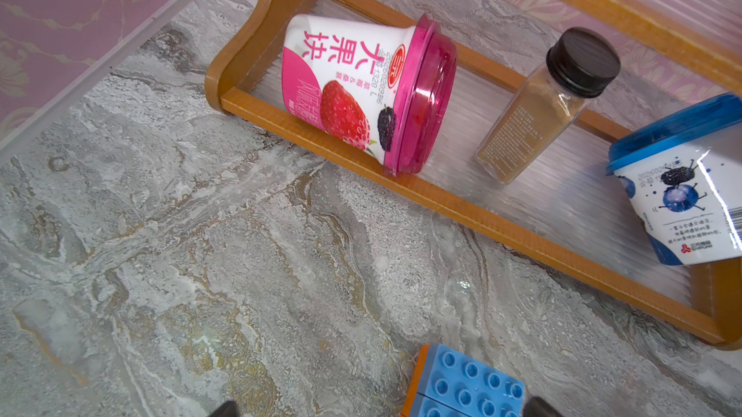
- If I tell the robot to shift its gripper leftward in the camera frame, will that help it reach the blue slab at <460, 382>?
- no
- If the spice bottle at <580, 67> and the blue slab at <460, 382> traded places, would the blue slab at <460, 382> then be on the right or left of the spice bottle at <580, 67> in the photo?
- right
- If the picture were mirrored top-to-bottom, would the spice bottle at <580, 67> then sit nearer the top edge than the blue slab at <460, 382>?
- no
